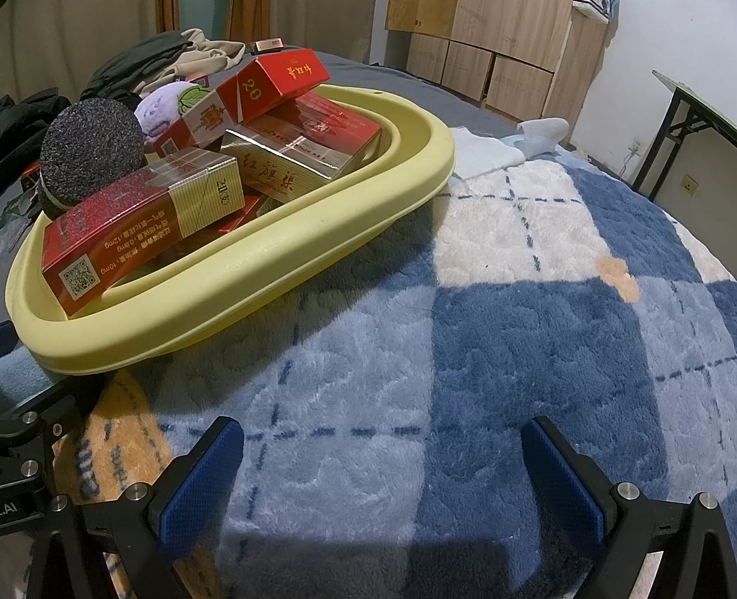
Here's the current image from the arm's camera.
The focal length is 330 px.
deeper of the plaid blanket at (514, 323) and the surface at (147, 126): The surface at (147, 126)
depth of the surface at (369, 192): 0.120 meters
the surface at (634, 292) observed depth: 0.136 meters
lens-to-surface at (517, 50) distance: 1.233 meters
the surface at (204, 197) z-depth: 0.117 meters
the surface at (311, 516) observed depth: 0.082 meters
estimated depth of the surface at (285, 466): 0.091 meters
